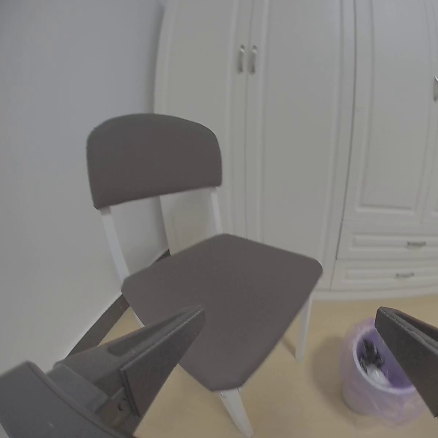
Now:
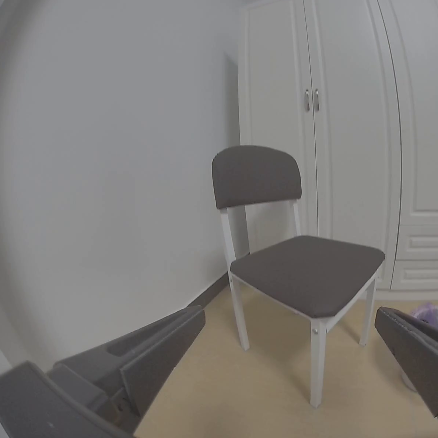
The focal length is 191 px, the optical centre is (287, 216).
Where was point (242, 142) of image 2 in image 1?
[155, 110]
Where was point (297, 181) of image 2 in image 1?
[216, 163]
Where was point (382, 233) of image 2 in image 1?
[322, 230]
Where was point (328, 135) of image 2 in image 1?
[262, 106]
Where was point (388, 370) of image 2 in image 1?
[328, 388]
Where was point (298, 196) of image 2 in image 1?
[217, 183]
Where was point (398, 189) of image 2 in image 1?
[344, 179]
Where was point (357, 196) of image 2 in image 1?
[293, 185]
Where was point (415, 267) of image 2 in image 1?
[358, 266]
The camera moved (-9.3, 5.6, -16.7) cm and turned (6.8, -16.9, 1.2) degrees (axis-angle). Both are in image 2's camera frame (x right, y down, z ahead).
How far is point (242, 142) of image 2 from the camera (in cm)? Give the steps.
Same point in image 1: (155, 110)
Lens distortion: too large to triangulate
Depth ≈ 96.3 cm
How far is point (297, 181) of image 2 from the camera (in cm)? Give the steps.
Same point in image 1: (216, 163)
Lens distortion: too large to triangulate
Depth ≈ 79.4 cm
